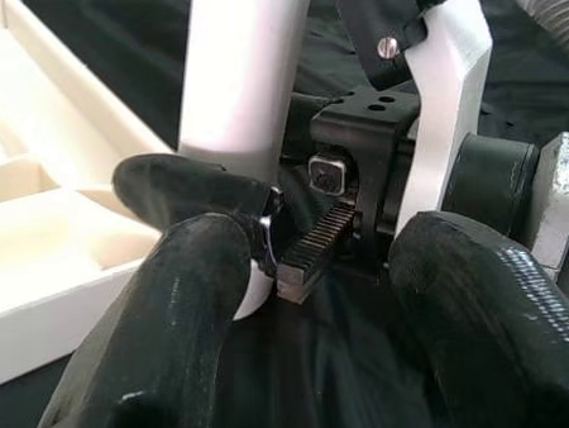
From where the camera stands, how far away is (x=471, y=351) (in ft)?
0.23

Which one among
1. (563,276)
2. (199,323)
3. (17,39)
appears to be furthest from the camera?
(17,39)

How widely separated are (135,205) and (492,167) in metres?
0.11

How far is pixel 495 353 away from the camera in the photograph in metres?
0.07

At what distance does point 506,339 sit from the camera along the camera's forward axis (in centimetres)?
6.3

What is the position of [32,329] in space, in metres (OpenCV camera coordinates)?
(-0.072, 0.033, 0.146)

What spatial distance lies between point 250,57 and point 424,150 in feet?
0.19

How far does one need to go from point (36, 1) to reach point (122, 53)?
100mm

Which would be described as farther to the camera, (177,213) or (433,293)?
(177,213)

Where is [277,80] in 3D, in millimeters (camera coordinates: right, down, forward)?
(-2, -41, 157)

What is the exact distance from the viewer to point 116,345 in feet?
0.20

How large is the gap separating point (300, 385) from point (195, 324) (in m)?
0.11

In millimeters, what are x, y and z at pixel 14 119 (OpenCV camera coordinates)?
(-118, -41, 223)

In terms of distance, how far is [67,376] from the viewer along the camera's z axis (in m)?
0.06

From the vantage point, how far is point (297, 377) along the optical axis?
17.3cm

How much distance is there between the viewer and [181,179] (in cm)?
15.1

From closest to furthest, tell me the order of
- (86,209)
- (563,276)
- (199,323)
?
(199,323)
(563,276)
(86,209)

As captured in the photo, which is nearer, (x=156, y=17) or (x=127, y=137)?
(x=127, y=137)

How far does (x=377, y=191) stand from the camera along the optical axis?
14.5 centimetres

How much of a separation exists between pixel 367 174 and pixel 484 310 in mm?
82

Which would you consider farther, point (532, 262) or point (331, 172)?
point (331, 172)

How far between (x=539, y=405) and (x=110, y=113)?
0.21 m

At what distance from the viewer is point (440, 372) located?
8.2 cm
